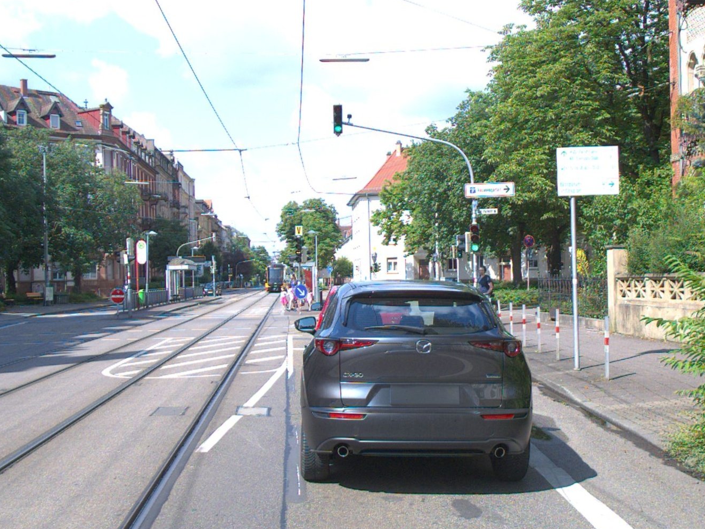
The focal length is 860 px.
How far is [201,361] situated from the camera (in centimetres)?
1648

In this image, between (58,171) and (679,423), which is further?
(58,171)

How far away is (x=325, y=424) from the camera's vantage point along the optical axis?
6.07 m

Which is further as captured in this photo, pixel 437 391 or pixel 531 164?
pixel 531 164

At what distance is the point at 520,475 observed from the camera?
6.26 m

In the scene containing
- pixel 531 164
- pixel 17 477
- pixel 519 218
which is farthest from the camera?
pixel 519 218

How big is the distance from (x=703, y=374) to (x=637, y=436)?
2395 mm

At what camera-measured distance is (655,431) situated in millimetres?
9092

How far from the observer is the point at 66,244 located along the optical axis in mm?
63864

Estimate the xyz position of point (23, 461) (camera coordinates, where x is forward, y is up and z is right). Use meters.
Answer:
(7.57, -1.64, -2.88)

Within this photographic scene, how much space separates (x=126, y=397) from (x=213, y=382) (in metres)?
1.73

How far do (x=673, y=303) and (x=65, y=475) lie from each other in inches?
552

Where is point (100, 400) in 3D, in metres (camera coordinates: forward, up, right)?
(11.29, -1.70, -3.30)

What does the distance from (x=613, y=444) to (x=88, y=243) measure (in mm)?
65684

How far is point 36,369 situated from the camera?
628 inches

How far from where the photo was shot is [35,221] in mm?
56621

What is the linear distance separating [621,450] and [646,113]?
29.8 m

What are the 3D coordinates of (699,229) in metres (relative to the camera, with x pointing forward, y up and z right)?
(17.67, 0.69, 7.19)

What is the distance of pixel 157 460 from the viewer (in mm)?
7362

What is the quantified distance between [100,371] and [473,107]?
104ft

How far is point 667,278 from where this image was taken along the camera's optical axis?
17.9 m

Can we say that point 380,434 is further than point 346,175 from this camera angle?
No

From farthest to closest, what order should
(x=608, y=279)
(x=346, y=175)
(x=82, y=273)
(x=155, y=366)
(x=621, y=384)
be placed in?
1. (x=82, y=273)
2. (x=346, y=175)
3. (x=608, y=279)
4. (x=155, y=366)
5. (x=621, y=384)
